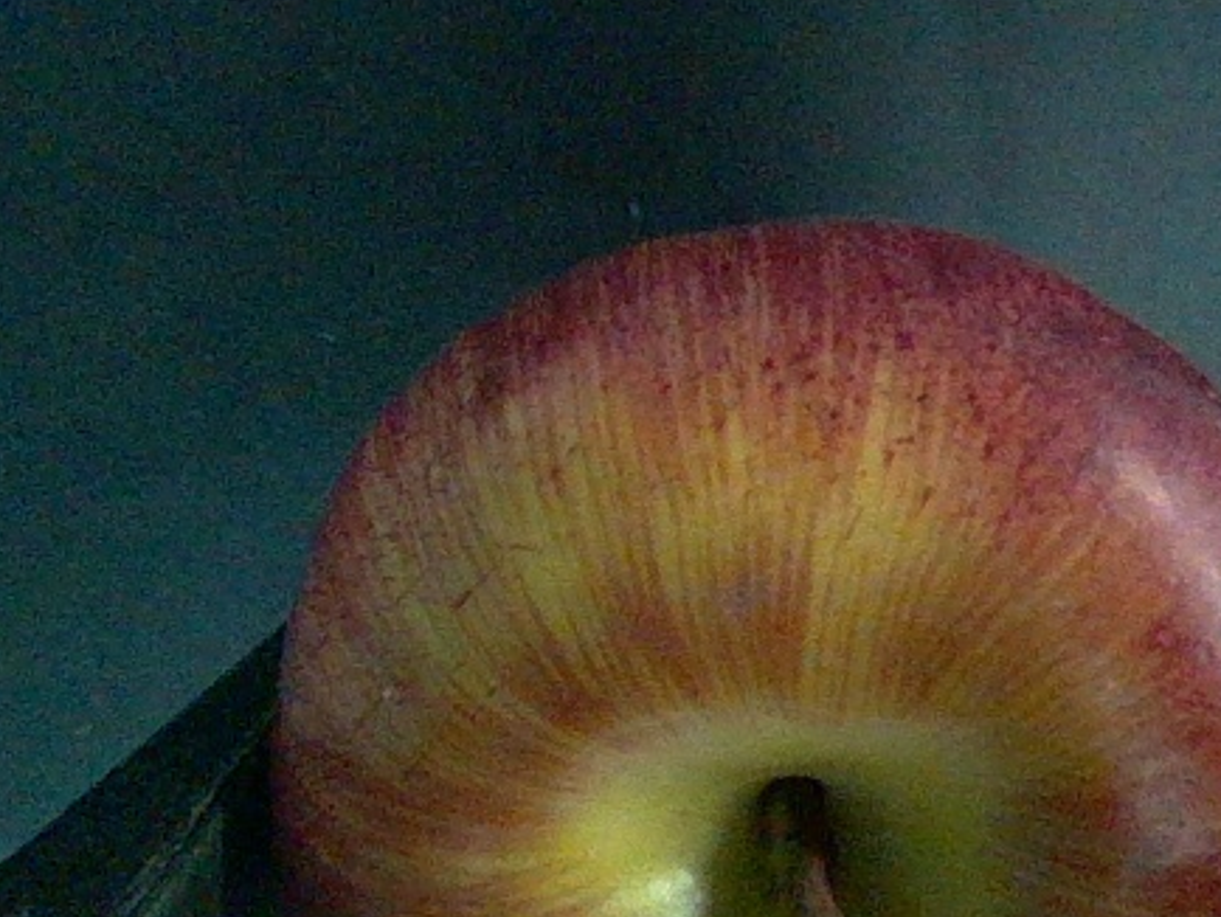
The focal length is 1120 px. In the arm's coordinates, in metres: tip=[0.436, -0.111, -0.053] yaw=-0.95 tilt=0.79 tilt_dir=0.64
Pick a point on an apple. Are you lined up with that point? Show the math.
Apple: at (839, 645)
Going straight down, the gripper lands at: (800, 624)
Offset right in the picture ≈ -0.001 m
Offset up in the picture ≈ -0.003 m
Picture right, in the arm's axes = (cos(yaw), sin(yaw)) = (cos(-0.95), sin(-0.95)) = (0.582, -0.813)
Picture up, in the arm's axes = (-sin(yaw), cos(yaw)) = (0.813, 0.582)
Move = offset right * picture right + offset up * picture up = -0.001 * (0.582, -0.813) + (-0.003) * (0.813, 0.582) = (-0.003, -0.001) m
New position = tip + move = (0.436, -0.111) + (-0.003, -0.001) = (0.433, -0.112) m
Distance to move = sqrt((-0.003)^2 + (-0.001)^2) = 0.003 m
Lined up (within 0.02 m)? 0.003 < 0.02, so yes
